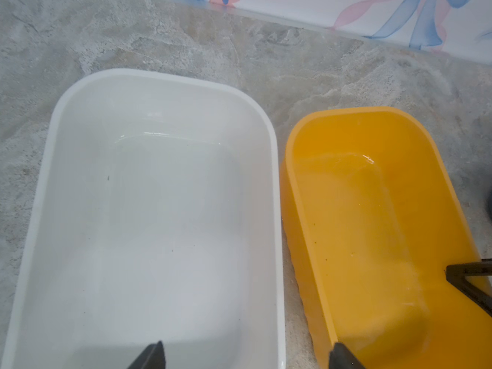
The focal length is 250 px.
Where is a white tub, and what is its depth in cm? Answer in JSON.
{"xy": [143, 216], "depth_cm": 23.2}
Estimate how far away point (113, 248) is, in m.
0.221
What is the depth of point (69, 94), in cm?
19.7
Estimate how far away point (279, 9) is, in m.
0.344
